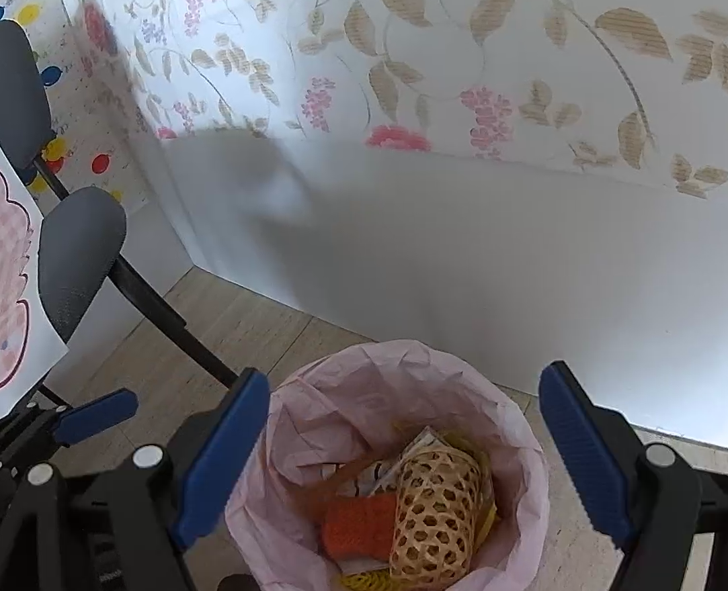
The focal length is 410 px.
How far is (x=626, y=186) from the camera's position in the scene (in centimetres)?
28.2

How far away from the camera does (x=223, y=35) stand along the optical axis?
1.334ft

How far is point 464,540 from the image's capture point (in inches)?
12.32

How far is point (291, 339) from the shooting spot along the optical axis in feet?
2.69

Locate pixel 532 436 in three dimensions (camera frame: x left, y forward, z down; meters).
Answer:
(-0.133, 0.303, 0.117)

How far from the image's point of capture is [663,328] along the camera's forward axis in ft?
1.16

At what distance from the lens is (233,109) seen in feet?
1.64

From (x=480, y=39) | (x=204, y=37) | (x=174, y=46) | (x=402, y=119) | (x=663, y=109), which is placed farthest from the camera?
(x=174, y=46)

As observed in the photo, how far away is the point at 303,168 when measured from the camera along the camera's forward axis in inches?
20.09

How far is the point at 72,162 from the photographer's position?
723 mm

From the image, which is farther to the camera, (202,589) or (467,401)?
(202,589)

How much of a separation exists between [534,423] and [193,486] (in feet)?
1.95

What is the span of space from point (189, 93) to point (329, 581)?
649mm

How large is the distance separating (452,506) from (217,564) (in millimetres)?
449

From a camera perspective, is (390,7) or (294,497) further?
(294,497)

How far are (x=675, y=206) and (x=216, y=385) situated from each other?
80.1 cm

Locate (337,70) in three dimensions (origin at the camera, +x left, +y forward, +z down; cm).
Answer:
(3.0, 36.5, -22.0)

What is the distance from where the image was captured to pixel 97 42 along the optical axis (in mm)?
576

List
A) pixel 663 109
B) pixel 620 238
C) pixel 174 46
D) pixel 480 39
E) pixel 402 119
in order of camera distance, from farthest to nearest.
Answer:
pixel 174 46, pixel 402 119, pixel 620 238, pixel 480 39, pixel 663 109

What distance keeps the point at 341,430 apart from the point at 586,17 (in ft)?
1.47

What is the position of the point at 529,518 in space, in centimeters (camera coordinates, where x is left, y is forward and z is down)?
(-11.7, 25.6, 16.7)

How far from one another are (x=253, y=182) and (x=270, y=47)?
0.808 ft

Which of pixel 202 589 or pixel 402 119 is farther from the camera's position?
pixel 202 589
